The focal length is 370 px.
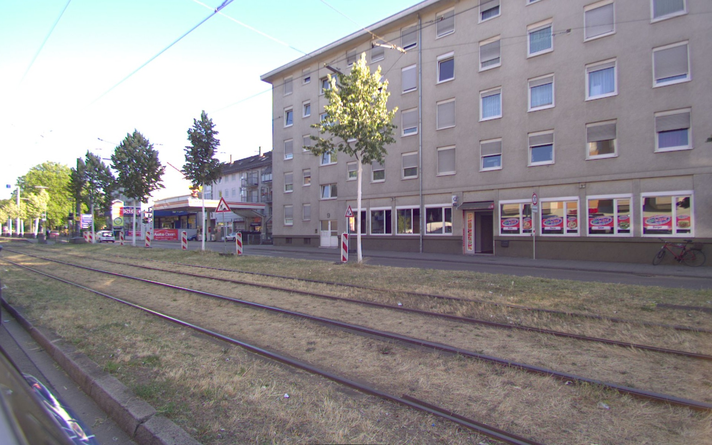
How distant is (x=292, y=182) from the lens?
1206 inches

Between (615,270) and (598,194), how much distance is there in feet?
14.8

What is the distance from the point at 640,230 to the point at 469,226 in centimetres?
764

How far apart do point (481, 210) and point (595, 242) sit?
18.1 ft

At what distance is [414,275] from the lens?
10363 millimetres

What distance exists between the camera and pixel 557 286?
8132 millimetres

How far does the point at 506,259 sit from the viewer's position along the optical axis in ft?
60.0

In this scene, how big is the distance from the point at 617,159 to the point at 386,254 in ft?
39.8

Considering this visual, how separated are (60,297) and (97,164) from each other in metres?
30.7

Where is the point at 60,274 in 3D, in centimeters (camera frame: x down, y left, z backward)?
(175, 979, -1249)

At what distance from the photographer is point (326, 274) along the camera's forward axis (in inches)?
442

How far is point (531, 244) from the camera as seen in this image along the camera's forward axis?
18689 millimetres

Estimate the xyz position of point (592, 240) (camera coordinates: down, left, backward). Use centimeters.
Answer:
(88, -1110, -1700)

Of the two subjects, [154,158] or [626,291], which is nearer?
[626,291]

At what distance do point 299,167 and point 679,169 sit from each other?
23.2 m

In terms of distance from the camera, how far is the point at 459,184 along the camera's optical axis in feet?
69.4

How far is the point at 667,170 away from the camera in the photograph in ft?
50.1

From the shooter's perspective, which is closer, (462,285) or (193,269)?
(462,285)

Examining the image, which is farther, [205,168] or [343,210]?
[343,210]

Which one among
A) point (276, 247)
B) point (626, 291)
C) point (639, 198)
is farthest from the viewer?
point (276, 247)

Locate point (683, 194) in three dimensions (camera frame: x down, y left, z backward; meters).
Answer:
(-1.06, -13.56, -15.06)

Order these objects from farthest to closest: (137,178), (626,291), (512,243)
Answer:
(137,178) > (512,243) > (626,291)

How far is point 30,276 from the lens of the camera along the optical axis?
11.7 metres
